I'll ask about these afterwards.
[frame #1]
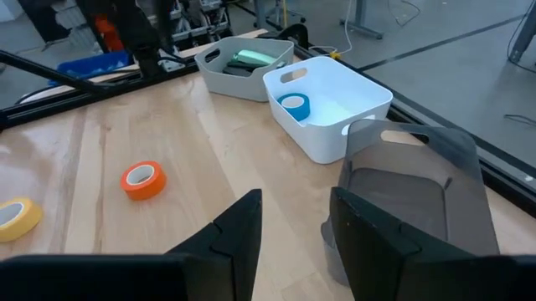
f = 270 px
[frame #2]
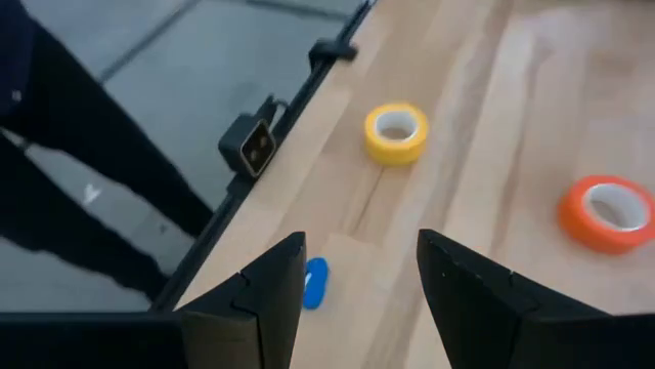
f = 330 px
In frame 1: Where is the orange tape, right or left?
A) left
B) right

A) left

